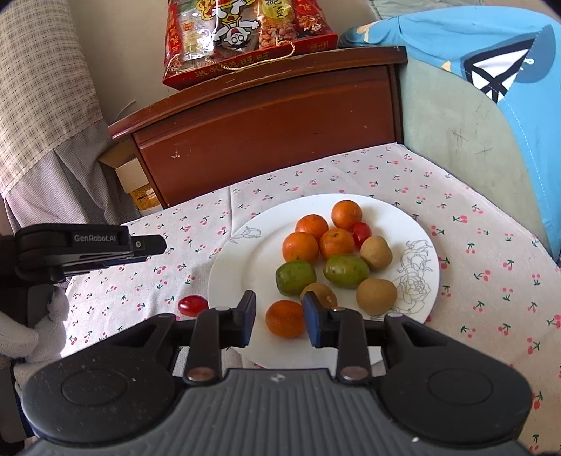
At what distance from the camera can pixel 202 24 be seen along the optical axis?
0.41m

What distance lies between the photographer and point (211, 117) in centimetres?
35.8

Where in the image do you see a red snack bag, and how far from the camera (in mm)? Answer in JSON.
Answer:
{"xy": [245, 39], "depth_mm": 429}

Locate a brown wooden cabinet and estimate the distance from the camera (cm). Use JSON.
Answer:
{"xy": [267, 130], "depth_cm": 37.7}

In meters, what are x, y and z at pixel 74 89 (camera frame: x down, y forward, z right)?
(-0.357, 0.416, -0.496)

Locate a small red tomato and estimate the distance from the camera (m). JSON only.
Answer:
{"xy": [362, 232], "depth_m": 0.224}

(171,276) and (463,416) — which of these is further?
(171,276)

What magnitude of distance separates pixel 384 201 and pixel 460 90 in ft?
0.56

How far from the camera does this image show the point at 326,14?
515 millimetres

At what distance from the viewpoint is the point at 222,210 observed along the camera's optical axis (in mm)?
351

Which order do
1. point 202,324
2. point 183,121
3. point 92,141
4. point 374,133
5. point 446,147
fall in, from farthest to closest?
point 92,141 > point 374,133 > point 183,121 > point 446,147 > point 202,324

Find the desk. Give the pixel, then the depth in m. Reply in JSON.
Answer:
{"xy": [473, 225], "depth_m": 0.212}

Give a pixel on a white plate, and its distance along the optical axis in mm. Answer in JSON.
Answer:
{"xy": [242, 267], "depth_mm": 245}

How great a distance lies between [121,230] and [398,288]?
20.3 centimetres

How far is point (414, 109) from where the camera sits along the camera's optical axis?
1.090ft

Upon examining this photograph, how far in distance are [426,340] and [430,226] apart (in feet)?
0.66

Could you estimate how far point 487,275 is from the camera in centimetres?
16.9

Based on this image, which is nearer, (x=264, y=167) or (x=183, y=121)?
(x=183, y=121)

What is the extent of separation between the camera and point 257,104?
0.35m

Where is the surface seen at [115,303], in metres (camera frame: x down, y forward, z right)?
(0.081, 0.262, -0.193)

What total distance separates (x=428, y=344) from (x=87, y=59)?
1.00m

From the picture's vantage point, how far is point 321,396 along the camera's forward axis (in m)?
0.05
